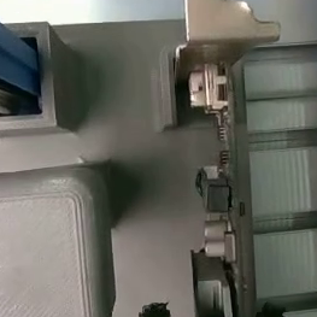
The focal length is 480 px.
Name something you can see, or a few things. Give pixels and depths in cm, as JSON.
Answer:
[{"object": "grey tray", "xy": [129, 106], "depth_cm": 21.6}]

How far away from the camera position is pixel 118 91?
0.216m

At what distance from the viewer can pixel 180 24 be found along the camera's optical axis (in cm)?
21.5

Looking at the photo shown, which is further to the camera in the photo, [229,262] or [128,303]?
[128,303]

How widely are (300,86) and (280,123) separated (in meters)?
0.020

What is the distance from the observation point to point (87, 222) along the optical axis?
0.253 ft

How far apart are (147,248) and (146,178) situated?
0.106ft

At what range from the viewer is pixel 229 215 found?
145 millimetres

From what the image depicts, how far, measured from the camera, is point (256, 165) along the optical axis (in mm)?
223

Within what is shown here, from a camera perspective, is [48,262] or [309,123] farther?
[309,123]

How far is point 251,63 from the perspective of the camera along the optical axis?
0.728 ft

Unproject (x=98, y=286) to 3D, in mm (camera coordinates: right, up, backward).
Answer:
(-10, -21, -78)

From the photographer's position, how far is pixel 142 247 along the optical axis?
21.7 centimetres

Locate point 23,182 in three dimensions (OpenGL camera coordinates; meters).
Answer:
(-0.022, -0.004, -0.078)

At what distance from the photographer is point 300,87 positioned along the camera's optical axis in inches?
8.69

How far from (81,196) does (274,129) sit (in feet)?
0.527

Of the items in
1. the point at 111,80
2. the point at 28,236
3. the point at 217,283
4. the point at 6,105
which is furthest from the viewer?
the point at 111,80

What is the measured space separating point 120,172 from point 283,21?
0.102 meters
